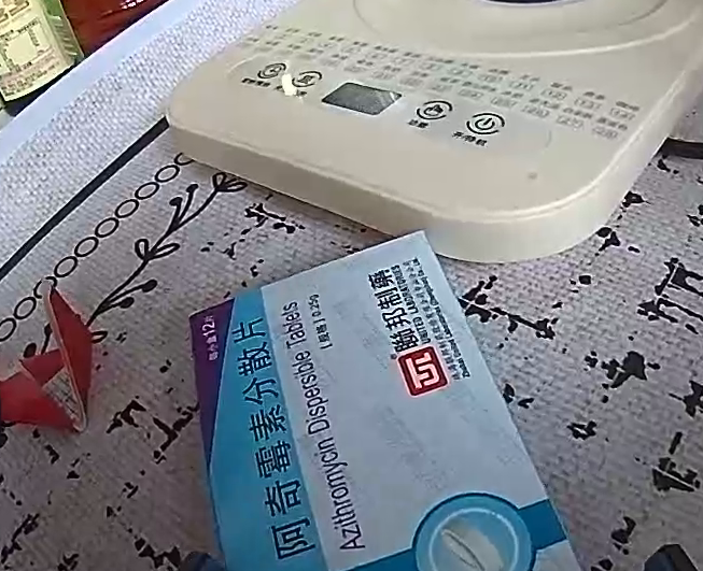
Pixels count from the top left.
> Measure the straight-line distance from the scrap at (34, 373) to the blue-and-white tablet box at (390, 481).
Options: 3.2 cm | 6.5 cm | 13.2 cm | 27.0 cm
13.2 cm
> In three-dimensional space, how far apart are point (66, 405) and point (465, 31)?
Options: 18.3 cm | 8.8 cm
18.3 cm
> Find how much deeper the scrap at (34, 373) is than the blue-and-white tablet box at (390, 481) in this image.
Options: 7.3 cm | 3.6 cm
7.3 cm
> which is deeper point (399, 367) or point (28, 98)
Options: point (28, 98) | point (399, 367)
point (28, 98)
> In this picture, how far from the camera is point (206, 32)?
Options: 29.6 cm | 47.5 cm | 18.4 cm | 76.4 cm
29.6 cm
